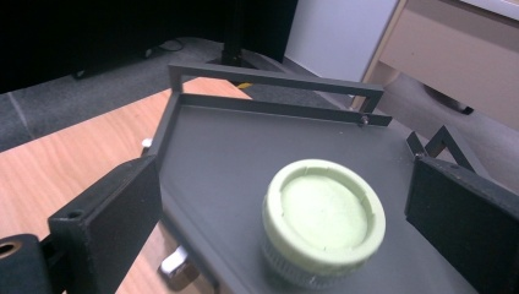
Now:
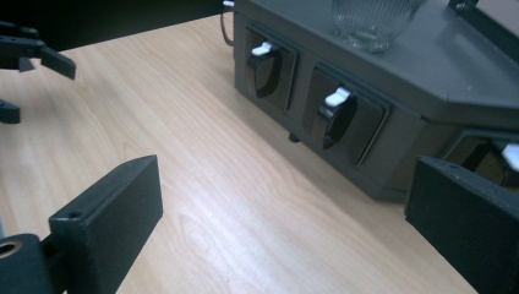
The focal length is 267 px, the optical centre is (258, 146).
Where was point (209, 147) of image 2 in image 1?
out of view
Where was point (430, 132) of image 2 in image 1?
out of view
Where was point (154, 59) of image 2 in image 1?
[69, 181]
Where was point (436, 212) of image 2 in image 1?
on the gripper
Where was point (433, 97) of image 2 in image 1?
out of view
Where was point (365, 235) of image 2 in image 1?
out of view
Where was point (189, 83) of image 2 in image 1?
hidden
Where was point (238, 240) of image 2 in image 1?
out of view
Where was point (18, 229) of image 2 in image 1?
out of view
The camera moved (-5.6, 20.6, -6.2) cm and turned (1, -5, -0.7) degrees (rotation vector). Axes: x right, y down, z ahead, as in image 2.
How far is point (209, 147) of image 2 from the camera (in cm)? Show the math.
Same point in image 1: out of view, so can't triangulate
Depth by eye: about 32.7 cm
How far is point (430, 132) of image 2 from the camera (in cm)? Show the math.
Same point in image 1: out of view, so can't triangulate
Depth by eye: about 20.8 cm
